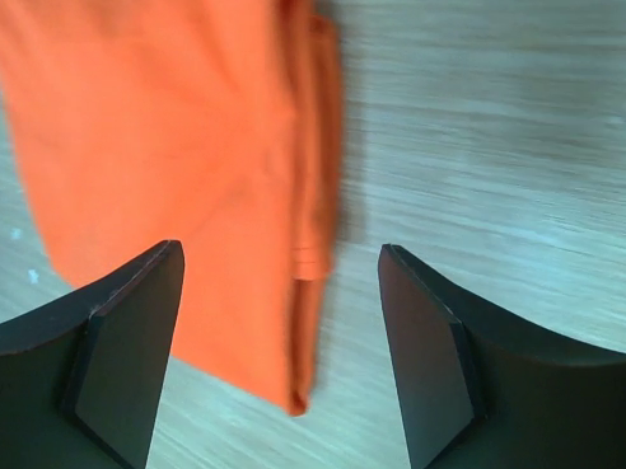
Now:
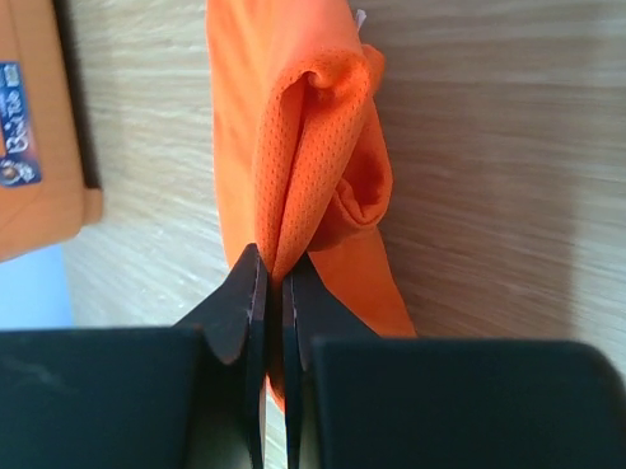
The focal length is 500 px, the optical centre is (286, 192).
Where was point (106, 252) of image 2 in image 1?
out of view
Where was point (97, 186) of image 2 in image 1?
out of view
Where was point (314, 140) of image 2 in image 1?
moved
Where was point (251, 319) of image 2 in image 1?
on the gripper
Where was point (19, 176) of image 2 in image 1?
out of view
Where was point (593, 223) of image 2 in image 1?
out of view
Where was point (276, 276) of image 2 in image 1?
moved
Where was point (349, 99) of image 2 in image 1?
moved
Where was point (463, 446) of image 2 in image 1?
on the gripper
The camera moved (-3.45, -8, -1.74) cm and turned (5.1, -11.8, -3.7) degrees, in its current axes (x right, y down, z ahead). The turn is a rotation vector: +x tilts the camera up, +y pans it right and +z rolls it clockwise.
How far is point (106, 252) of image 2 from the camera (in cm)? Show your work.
Same point in image 1: out of view, so can't triangulate
Depth ≈ 58.8 cm
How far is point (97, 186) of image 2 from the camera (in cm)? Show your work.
Same point in image 1: out of view, so can't triangulate
Depth ≈ 56.3 cm
